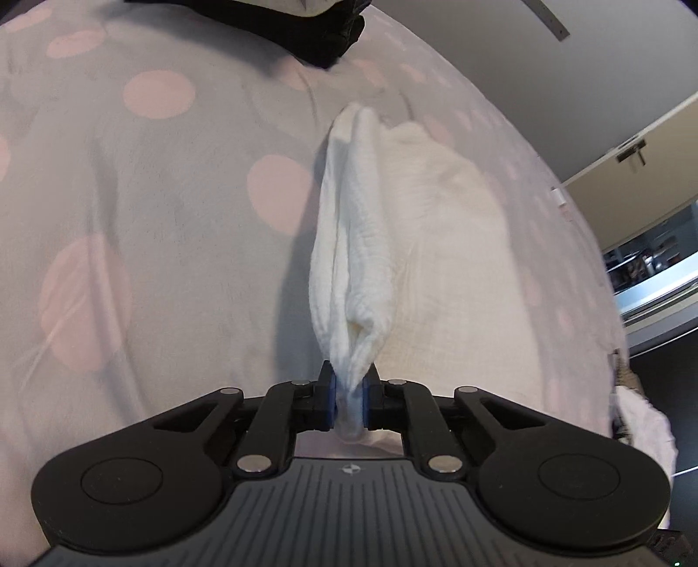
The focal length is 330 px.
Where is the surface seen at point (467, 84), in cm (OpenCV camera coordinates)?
(36.5, -64.7, 81.9)

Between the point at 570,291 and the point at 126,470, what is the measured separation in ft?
2.44

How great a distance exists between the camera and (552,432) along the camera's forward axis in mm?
62

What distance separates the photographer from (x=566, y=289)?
56.4 centimetres

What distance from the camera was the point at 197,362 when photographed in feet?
0.53

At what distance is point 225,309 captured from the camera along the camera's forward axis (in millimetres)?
181

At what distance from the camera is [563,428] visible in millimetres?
63

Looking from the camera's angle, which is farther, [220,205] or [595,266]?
[595,266]

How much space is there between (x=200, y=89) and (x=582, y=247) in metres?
1.08

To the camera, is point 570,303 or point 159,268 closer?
point 159,268

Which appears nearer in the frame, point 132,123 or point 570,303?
point 132,123

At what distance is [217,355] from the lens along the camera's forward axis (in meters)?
0.17

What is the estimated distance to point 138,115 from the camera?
18.6 centimetres

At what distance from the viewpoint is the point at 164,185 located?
18.3cm

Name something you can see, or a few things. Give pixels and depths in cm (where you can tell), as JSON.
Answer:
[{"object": "folded white cloth", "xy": [436, 244]}, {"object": "spotted bedspread", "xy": [153, 210], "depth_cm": 17.4}]

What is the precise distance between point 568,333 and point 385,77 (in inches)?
21.49

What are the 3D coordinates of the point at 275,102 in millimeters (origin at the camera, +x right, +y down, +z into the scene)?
(-74, -187, 276)

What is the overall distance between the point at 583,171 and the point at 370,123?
6.790 ft
